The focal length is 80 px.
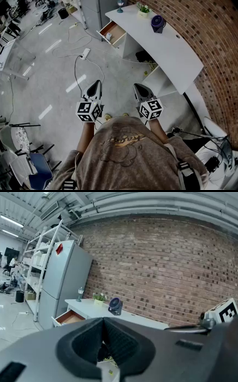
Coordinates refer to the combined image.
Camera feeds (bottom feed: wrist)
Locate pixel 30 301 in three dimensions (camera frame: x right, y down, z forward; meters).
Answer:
(-1.932, 0.388, 1.211)

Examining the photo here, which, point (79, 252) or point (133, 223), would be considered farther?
point (133, 223)

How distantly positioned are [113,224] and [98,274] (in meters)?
1.09

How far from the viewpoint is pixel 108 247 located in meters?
1.39

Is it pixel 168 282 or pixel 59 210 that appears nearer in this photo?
pixel 168 282

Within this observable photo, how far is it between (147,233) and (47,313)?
6.672 ft

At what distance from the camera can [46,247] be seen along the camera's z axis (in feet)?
3.40

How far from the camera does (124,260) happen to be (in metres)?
1.29

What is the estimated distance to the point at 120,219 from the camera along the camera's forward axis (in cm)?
137.3

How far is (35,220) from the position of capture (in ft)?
5.36

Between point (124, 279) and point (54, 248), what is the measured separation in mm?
1258

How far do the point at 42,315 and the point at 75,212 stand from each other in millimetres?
2349

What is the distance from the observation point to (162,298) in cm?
110.8

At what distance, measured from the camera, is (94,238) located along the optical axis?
1513 mm

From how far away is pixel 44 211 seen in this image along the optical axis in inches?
51.44

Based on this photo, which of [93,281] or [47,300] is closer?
[47,300]

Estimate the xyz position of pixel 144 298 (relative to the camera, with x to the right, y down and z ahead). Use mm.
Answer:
(358, 170, 1175)
